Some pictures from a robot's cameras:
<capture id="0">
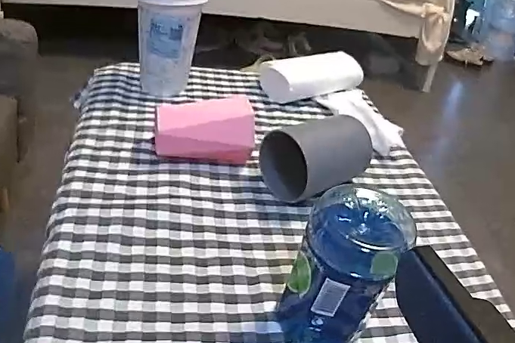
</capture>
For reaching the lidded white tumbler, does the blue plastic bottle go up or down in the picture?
up
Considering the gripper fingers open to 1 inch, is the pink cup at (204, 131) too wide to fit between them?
yes
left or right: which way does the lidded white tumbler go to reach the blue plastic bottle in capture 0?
right
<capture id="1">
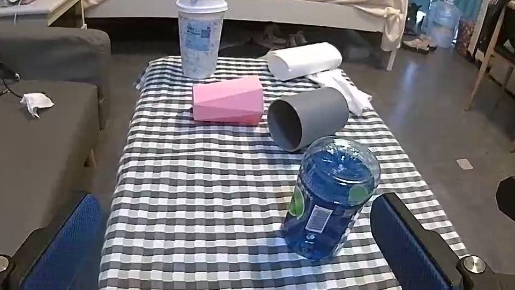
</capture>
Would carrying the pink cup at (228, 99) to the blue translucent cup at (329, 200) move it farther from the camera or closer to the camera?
closer
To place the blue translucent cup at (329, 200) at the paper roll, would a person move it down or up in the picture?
up
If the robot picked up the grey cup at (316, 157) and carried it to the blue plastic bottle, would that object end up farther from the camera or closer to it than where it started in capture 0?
closer
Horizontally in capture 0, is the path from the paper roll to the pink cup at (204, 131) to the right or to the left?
left
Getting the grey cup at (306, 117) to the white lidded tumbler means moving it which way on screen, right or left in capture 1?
left
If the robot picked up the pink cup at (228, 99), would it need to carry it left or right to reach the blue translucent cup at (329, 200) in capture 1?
right
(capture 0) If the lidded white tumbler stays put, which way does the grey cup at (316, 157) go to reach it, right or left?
left
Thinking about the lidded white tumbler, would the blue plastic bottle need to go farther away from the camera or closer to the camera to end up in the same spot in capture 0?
farther
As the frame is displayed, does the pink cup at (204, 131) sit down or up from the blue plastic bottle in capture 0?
up
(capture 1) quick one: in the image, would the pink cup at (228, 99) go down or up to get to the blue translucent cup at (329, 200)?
down
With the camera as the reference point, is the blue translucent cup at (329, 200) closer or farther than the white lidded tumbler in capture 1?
closer
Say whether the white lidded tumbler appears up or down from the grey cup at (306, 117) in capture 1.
up
